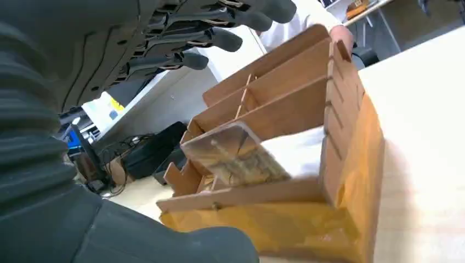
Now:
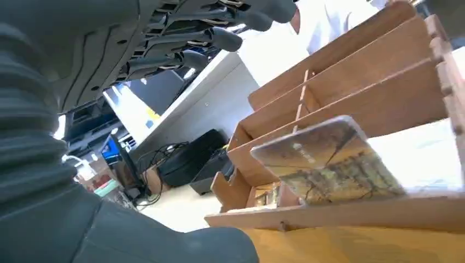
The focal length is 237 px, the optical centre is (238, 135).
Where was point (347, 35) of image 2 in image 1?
[280, 48]
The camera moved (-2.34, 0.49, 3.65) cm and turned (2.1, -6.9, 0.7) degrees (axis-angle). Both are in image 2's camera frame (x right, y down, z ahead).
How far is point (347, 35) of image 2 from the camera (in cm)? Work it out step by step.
In image 1: (280, 48)
Lens distortion: small
Without the rotation = (280, 48) rotated by (-2.1, 6.9, -0.7) degrees = (308, 55)
Parallax in x = 308 - 347 = -39 px
Pixels from centre = 308 - 238 = 70 px
Depth = (focal length · move right - pixels from centre · move ahead) / parallax = (237 · (-2.34) - 70 · 3.65) / (-39) = (-554.58 - 255.5) / (-39) = -810.08 / (-39) = 20.8 cm
